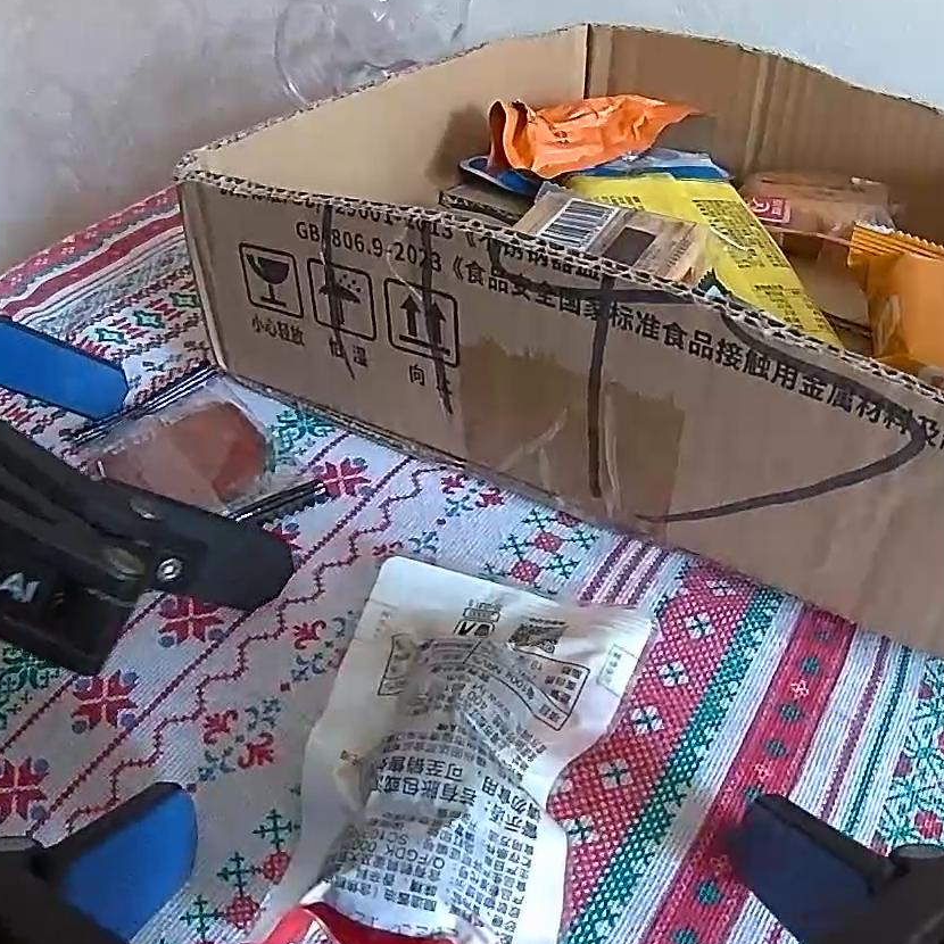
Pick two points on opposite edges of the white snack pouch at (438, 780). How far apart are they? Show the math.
Actual size ≈ 4.4 cm
Opposite edges: (307, 743), (547, 812)
Size in the image = √((547 - 307)² + (812 - 743)²) = 250 px
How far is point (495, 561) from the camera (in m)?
0.187
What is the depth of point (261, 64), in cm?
47.0
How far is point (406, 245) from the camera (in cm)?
17.1
